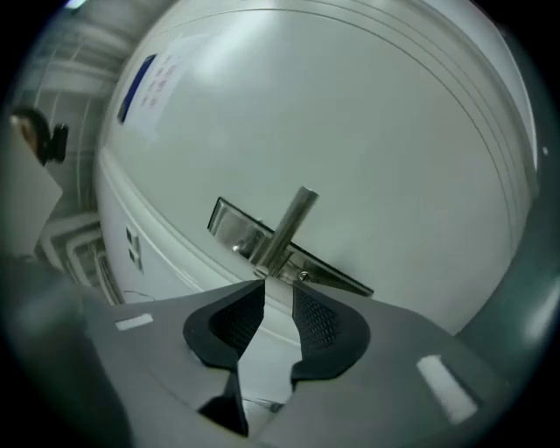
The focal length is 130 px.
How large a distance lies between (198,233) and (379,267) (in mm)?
339

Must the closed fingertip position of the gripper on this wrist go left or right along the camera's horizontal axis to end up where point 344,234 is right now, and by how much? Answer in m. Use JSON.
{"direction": "right", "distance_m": 0.102}

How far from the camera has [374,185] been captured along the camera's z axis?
156 millimetres

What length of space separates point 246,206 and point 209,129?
5.80 inches

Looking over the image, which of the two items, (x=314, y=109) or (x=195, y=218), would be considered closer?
(x=314, y=109)

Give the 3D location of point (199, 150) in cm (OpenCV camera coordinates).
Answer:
(-13.9, -12.2, 19.4)

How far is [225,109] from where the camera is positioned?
0.168 meters

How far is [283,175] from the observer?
178 millimetres

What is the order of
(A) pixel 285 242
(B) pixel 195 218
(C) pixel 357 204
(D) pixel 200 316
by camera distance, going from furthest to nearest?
(B) pixel 195 218 → (C) pixel 357 204 → (A) pixel 285 242 → (D) pixel 200 316

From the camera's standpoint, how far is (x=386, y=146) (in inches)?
5.42

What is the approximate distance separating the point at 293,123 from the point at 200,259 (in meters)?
0.305

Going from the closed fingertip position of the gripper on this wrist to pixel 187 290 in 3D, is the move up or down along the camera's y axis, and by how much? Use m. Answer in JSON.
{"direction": "down", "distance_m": 0.143}

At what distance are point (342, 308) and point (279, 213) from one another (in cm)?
14.8

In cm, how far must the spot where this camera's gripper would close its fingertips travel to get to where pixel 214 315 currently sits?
6.1

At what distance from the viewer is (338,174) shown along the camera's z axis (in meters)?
0.163

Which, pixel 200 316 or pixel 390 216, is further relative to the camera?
pixel 390 216

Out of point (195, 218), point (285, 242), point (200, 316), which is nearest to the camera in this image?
point (200, 316)

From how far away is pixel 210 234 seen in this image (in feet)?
0.753

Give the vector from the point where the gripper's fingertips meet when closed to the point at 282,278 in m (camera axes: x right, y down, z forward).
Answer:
(0.011, 0.046, 0.109)

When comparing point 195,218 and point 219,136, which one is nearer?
point 219,136

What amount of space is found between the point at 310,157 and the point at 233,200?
133mm

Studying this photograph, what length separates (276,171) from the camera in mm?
178

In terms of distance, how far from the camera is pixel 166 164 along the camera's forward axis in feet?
0.706

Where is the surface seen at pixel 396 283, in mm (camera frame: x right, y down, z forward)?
(221, 119, 187)

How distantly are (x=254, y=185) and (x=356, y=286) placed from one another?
24.1 centimetres

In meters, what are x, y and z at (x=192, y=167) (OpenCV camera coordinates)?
(-0.157, -0.097, 0.204)

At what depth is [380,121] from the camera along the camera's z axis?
130mm
